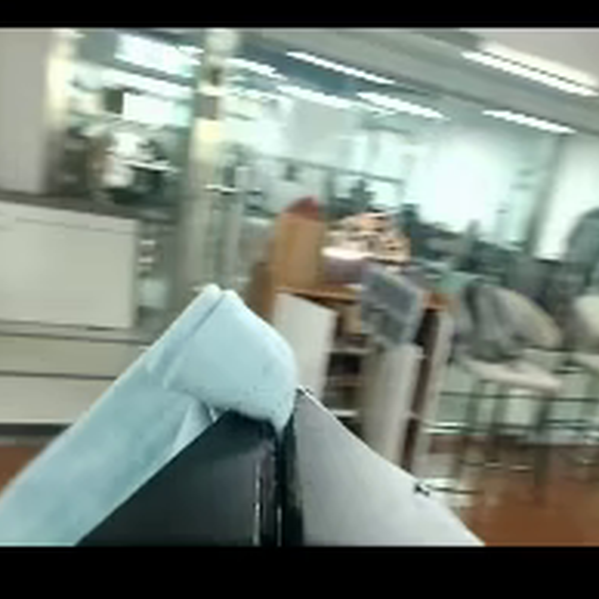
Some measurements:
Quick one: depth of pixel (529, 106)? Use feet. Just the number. 9.8
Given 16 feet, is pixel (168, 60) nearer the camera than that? Yes
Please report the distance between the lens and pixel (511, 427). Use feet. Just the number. 10.7
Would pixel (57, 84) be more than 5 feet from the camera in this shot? Yes
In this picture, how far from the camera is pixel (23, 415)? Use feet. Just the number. 8.1
